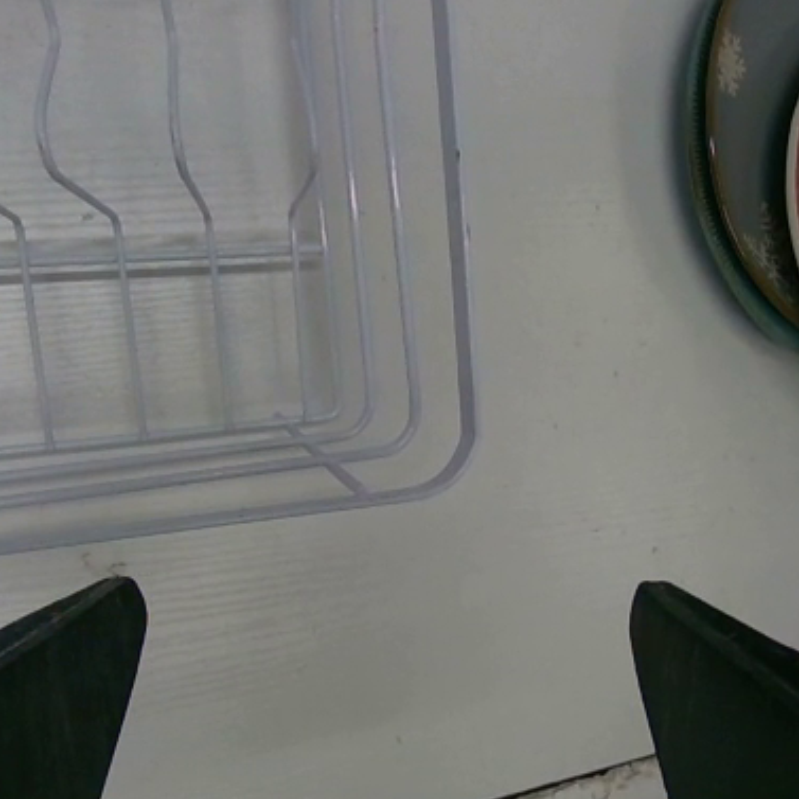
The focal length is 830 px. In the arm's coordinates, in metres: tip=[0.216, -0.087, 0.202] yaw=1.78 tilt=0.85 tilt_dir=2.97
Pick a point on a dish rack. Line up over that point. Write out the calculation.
Dish rack: pixel (66, 295)
Spot straight below the gripper: (219, 493)
Error right in the image: about -0.052 m
Error up in the image: about 0.073 m
Image right, in the arm's axes = (cos(yaw), sin(yaw)) = (cos(1.78), sin(1.78)) = (-0.208, 0.978)
Image up, in the arm's axes = (-sin(yaw), cos(yaw)) = (-0.978, -0.208)
Move = error right * image right + error up * image up = -0.052 * (-0.208, 0.978) + 0.073 * (-0.978, -0.208) = (-0.061, -0.066) m
Target = tip + move = (0.216, -0.087) + (-0.061, -0.066) = (0.155, -0.153) m
Distance to move = sqrt((-0.061)^2 + (-0.066)^2) = 0.090 m
Already lined up (within 0.02 m)? 0.090 >= 0.02, so no
